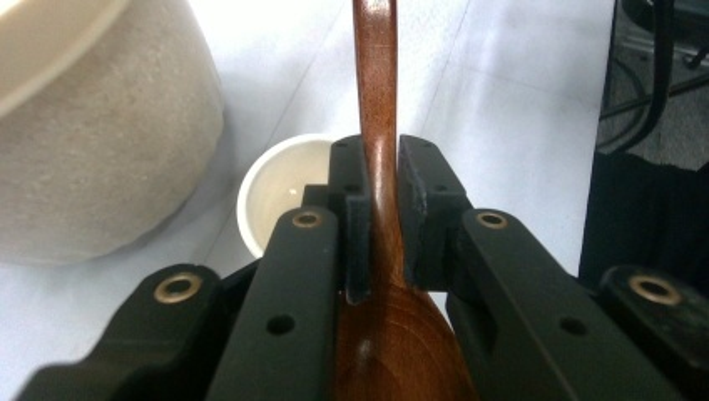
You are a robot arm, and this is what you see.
**Question:** What is the distance between the camera and the point at 69,20? Tell me briefly.
**Answer:** Estimated at 10 cm.

**Question:** Camera-wise, the point at 117,129 or the point at 176,166, which is closer? Tell me briefly.
**Answer:** The point at 117,129 is in front.

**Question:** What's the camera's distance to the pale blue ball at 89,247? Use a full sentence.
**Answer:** No pale blue ball in view, so I can't say.

**Question:** Where in the image can you see a spoon?
**Answer:** 375,107

**Question:** At which pixel can you see the small white cup, and how far away, in centimeters?
**Answer:** 280,189, 17 cm

